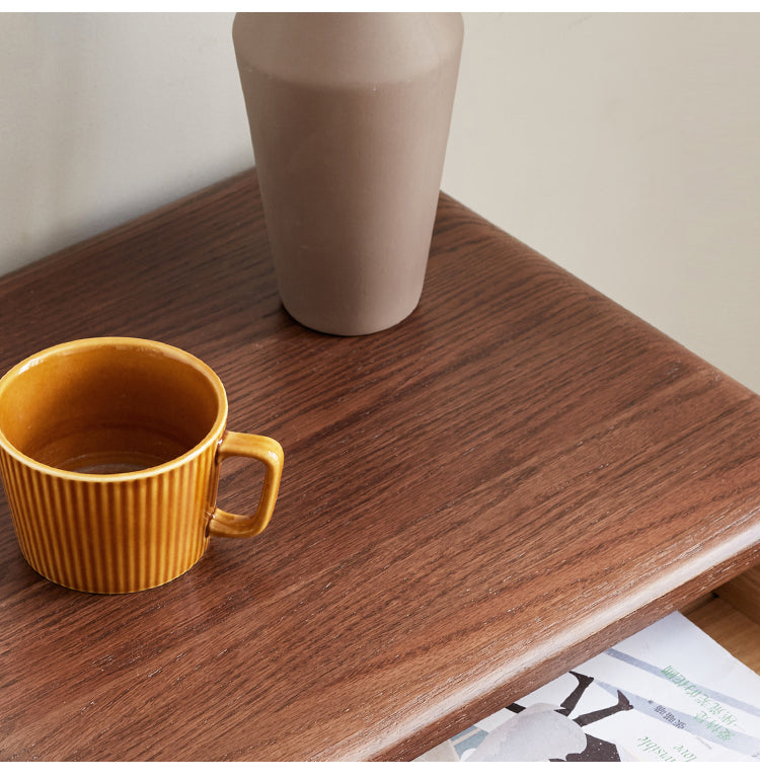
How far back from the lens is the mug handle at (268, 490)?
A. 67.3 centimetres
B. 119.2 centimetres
A
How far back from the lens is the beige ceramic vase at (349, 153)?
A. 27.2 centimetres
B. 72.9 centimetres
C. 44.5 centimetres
B
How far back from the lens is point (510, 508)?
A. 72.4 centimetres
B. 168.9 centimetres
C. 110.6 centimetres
A
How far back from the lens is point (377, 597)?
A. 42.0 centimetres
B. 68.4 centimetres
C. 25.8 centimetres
B
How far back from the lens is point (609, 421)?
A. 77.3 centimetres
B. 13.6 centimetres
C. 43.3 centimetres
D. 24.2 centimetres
A
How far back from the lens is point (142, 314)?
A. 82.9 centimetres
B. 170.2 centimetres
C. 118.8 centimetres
A
